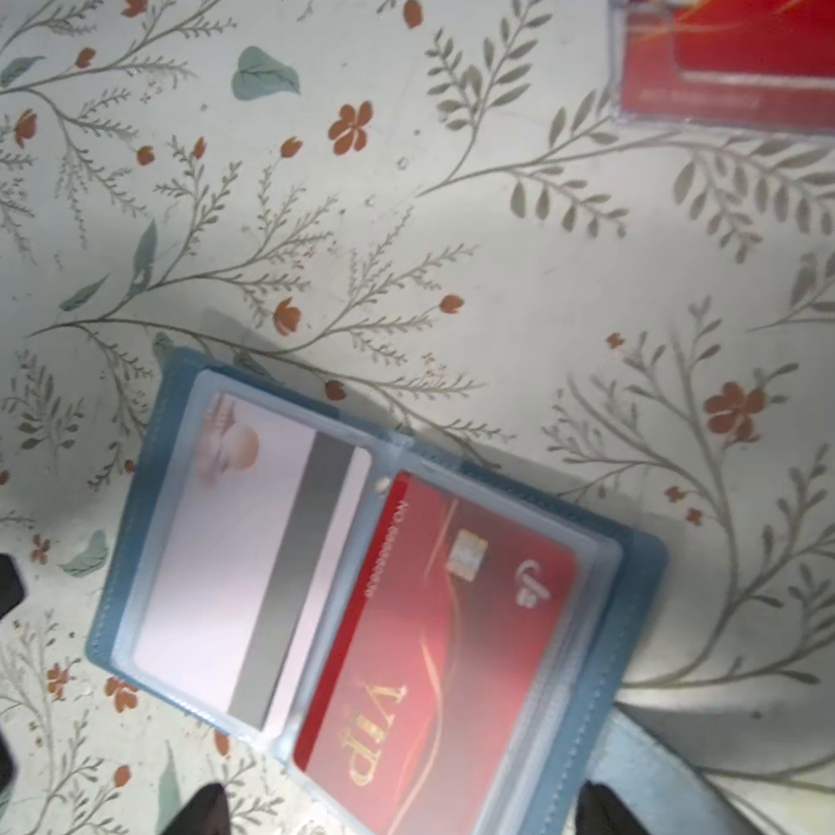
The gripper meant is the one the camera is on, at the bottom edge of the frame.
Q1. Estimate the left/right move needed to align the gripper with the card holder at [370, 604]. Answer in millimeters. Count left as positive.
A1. +9

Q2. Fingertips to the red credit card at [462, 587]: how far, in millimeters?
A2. 65

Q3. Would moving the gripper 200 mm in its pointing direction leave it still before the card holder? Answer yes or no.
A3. no

